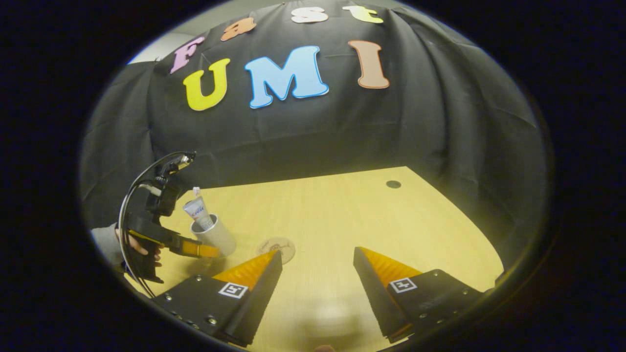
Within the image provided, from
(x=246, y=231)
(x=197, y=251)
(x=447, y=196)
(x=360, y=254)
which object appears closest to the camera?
(x=360, y=254)

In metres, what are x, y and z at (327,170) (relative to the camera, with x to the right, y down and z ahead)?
(0.059, -0.049, 0.667)

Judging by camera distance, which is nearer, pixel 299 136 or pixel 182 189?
pixel 299 136

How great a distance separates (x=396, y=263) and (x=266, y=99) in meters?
0.712

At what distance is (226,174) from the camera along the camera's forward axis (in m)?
0.721

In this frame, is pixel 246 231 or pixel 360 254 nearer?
pixel 360 254

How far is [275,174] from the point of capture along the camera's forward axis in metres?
0.703

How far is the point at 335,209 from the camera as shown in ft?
1.366

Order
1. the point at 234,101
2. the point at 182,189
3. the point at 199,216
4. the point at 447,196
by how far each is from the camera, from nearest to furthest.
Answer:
the point at 199,216
the point at 447,196
the point at 234,101
the point at 182,189

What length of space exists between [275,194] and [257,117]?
1.284 ft

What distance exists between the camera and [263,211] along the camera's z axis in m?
0.444

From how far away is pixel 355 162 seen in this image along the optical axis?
0.640 m

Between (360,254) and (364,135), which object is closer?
(360,254)

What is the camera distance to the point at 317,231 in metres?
0.350

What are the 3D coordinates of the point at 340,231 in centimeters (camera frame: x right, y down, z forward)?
(6.2, 13.1, 33.9)

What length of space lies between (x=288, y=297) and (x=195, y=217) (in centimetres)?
24.2

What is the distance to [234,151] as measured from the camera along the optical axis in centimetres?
67.0

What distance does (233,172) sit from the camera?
2.342ft

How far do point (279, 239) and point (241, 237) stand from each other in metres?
0.103

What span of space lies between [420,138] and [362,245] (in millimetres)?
549

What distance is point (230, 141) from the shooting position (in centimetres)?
65.0

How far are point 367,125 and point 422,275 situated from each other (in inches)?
23.83

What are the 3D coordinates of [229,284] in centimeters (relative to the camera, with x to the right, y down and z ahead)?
(-5.4, 7.6, 6.9)
